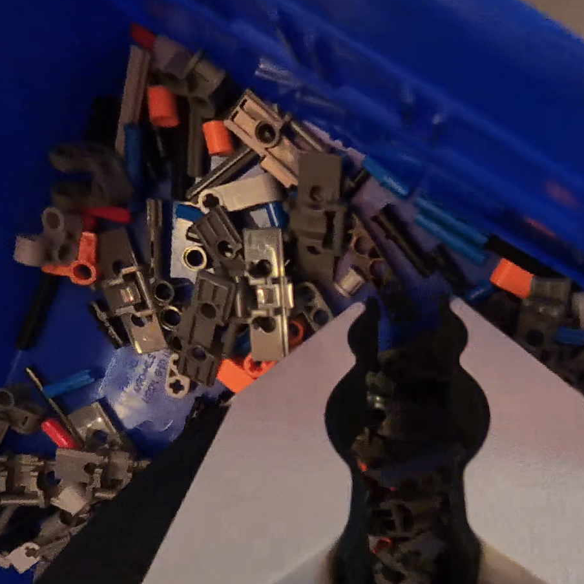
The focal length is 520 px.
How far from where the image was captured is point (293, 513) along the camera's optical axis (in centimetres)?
7.2

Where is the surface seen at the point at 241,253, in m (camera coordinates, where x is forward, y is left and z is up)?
(0.162, 0.013, 0.010)

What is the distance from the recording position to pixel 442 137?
3.87 inches

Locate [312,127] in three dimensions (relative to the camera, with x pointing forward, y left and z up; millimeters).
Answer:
(158, -8, 46)

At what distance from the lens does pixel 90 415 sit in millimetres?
185

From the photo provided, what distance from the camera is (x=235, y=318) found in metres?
0.161

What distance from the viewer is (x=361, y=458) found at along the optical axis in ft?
0.509

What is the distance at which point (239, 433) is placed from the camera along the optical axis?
0.090 meters

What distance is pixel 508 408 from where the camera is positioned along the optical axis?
0.278 feet

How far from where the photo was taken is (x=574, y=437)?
0.076 m

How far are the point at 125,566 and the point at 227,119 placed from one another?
12.1cm

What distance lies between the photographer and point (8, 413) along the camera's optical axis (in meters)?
0.189

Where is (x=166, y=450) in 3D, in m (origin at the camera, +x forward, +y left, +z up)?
(0.089, 0.019, -0.026)
